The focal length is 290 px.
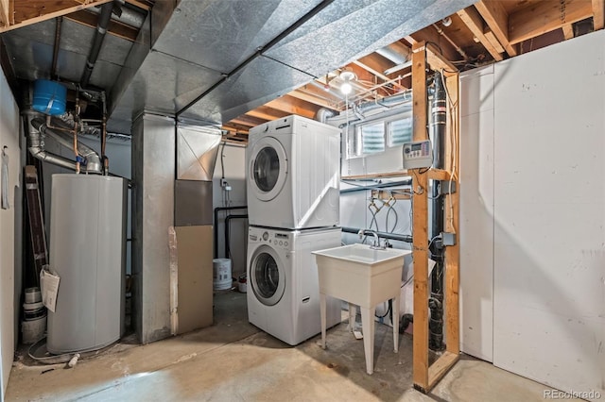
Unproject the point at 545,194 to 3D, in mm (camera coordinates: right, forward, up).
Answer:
(1688, 2000, 43)

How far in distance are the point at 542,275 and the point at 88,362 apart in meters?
3.48

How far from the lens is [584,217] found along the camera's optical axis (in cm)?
186

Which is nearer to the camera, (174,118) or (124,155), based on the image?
(174,118)

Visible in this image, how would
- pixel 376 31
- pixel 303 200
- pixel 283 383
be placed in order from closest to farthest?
pixel 376 31
pixel 283 383
pixel 303 200

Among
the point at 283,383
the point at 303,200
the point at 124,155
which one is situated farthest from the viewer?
the point at 124,155

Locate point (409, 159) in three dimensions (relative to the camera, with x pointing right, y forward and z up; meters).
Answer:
(0.71, 1.91, 0.28)

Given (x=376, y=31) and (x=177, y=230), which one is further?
(x=177, y=230)

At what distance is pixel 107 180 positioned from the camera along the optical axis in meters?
2.54

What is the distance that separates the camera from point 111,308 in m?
2.55

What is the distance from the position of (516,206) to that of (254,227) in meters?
2.21

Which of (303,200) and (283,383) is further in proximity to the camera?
(303,200)

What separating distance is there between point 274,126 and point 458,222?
1.81 m

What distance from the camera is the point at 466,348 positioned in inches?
93.5

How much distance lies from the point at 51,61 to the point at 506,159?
3508 mm

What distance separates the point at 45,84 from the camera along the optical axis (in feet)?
7.73

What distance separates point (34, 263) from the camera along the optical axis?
109 inches

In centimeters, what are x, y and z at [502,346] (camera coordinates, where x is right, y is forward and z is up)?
(151, 218, -110)

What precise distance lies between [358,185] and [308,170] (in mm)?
999

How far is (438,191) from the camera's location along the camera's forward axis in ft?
7.88

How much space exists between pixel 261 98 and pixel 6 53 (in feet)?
5.79

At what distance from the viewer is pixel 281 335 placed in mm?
2588

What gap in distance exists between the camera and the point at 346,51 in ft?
5.38
